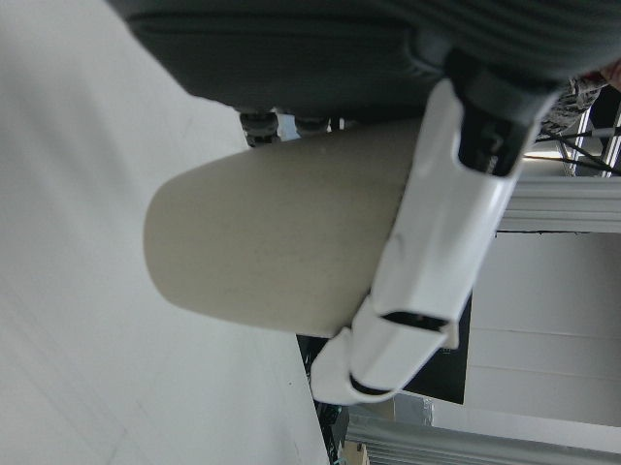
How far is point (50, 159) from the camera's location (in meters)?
0.31

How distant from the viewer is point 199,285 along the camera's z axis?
0.13 meters

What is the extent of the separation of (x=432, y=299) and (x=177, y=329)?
425 millimetres

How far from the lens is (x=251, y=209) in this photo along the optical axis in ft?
0.39

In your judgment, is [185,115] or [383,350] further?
[185,115]

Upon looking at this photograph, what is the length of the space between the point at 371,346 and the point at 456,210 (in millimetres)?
37

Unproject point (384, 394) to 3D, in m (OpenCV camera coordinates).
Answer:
(0.017, 0.039, 0.106)

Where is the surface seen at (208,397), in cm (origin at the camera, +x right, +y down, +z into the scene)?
(-12.4, 20.0, 53.6)

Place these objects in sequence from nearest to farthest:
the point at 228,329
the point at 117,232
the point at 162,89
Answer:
the point at 117,232
the point at 162,89
the point at 228,329

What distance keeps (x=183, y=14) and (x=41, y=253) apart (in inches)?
11.35

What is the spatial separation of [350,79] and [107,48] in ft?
1.13

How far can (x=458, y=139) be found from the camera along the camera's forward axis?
7.3 cm

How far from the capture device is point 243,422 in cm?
64.0

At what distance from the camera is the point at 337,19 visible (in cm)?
6.9

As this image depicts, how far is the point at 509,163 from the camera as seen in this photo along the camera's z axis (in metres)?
0.07

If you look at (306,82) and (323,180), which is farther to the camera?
(323,180)

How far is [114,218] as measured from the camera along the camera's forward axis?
0.37m

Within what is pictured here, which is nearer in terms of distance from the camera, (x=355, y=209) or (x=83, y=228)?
(x=355, y=209)

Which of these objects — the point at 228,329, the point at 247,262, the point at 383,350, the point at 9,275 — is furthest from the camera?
the point at 228,329

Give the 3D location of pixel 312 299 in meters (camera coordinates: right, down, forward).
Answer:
(0.000, 0.017, 0.113)

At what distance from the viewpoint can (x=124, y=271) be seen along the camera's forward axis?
1.266 feet

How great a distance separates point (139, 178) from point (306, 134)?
302mm

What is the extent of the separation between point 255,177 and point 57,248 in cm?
25.6
